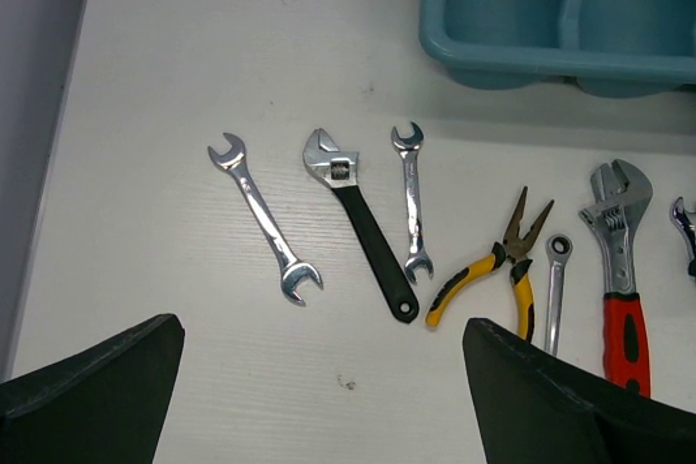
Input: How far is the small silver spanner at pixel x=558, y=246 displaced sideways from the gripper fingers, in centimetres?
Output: 19.8 cm to the right
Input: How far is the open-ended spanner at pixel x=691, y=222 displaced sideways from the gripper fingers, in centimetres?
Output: 32.1 cm to the right
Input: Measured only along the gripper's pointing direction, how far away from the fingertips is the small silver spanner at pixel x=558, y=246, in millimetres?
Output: around 221 mm
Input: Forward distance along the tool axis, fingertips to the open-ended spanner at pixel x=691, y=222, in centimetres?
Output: around 24.2 cm
